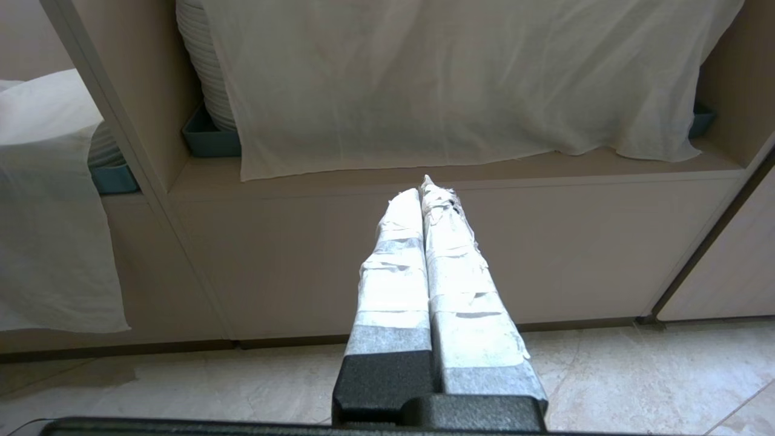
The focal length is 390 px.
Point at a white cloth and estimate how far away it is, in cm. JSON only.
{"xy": [60, 289], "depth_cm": 56.2}
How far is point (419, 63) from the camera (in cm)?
50.2
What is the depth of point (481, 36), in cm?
48.6
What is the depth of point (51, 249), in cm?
53.1
